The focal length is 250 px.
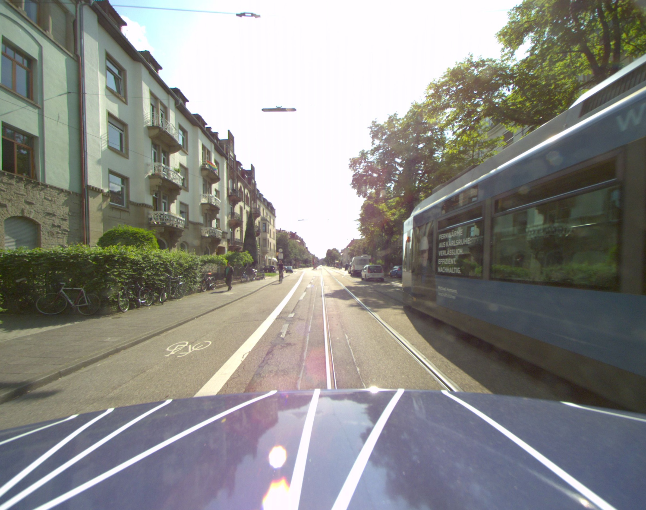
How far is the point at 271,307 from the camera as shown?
9669 millimetres

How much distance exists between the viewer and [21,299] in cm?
697

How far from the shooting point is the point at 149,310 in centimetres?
860

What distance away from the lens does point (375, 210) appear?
29948 millimetres

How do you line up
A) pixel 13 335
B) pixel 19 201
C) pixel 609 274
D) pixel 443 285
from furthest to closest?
pixel 19 201
pixel 13 335
pixel 443 285
pixel 609 274

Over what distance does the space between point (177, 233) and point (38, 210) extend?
30.0 ft

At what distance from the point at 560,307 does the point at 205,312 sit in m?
9.08

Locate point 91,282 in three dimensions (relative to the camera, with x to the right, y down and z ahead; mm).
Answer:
(-7055, 841, 7319)

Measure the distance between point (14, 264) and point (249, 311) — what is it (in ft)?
23.4

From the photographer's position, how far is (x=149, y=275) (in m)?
9.06

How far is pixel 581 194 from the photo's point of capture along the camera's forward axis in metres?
2.69

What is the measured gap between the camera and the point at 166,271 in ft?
33.2

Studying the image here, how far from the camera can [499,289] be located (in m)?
3.53

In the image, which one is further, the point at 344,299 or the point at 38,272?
the point at 344,299

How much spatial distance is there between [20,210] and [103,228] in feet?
13.2

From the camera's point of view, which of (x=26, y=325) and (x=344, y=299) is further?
(x=344, y=299)

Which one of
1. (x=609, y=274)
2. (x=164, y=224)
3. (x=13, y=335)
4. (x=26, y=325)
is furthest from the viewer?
(x=164, y=224)

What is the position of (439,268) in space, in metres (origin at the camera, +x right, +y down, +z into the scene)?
(2.47, 0.29, 5.33)

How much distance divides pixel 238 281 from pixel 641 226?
1999 centimetres

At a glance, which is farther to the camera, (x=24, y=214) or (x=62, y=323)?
(x=24, y=214)

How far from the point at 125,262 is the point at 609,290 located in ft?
35.4

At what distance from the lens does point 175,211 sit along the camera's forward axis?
20741mm

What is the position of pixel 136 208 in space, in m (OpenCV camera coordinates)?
(-12.75, -3.12, 16.71)
